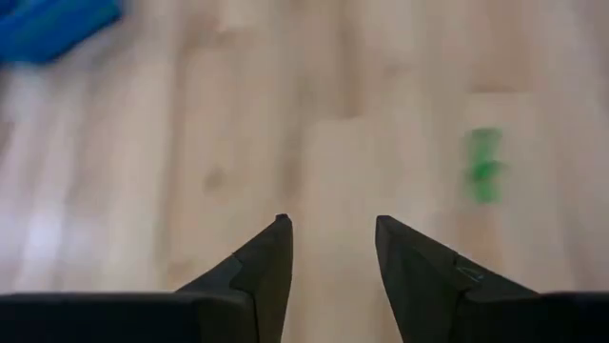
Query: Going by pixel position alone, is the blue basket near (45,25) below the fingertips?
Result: No.
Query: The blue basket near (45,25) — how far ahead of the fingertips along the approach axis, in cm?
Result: 23.5 cm.
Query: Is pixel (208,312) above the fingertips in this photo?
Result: No.
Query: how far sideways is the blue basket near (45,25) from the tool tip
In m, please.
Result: Left by 0.269 m.
